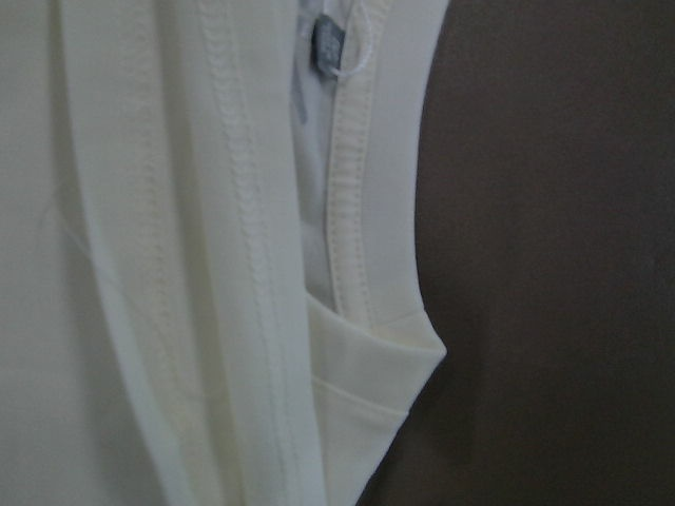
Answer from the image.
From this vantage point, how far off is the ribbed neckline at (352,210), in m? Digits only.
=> 0.145
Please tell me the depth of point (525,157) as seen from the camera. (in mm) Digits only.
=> 162
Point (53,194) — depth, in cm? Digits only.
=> 12.0
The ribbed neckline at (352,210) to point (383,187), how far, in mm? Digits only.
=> 12
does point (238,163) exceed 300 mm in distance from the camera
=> no
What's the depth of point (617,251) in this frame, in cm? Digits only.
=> 17.6
